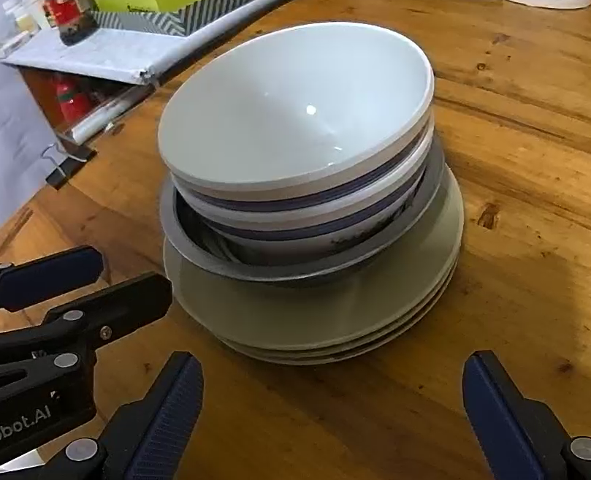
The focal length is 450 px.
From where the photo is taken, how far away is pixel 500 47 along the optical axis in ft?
1.139

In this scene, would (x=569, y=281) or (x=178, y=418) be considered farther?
(x=569, y=281)

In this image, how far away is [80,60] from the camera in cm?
57.9

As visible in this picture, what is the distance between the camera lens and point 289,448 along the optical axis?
0.180 m

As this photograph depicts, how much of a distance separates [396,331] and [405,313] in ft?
0.056

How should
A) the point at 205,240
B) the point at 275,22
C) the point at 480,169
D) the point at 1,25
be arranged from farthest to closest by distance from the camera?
the point at 1,25, the point at 275,22, the point at 480,169, the point at 205,240

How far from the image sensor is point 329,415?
0.185 m

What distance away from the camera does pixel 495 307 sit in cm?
19.8

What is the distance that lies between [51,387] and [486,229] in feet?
0.705

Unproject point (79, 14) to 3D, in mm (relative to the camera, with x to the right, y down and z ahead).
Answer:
(-372, -377, 627)

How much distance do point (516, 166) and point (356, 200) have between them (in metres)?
0.159

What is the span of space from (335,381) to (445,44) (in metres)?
0.319

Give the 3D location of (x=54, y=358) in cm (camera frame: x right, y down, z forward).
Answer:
(-6.7, 3.2, 10.8)

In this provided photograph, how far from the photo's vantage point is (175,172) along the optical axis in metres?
0.154

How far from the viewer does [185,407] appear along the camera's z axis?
10.1 cm

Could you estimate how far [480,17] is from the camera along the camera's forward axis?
39.5cm

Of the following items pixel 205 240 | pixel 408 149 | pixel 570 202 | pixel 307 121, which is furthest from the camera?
pixel 570 202

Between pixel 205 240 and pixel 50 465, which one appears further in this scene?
pixel 205 240

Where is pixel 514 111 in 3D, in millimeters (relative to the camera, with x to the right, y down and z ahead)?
(156, -93, 286)

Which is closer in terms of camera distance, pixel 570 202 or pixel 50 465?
pixel 50 465

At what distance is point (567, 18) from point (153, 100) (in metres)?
0.440

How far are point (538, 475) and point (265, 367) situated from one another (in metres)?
0.155

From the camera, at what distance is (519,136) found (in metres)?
0.269
